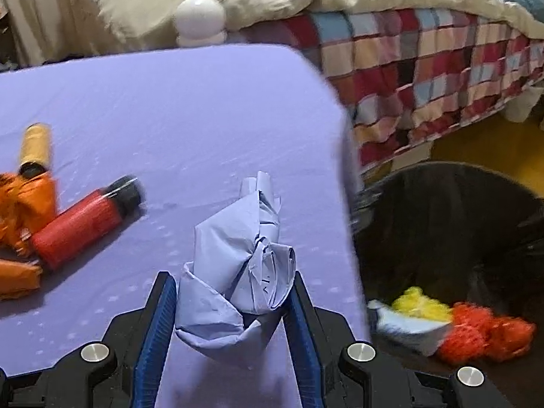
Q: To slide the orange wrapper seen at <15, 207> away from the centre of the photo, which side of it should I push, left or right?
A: Right
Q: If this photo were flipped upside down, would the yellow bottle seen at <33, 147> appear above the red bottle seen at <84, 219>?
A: No
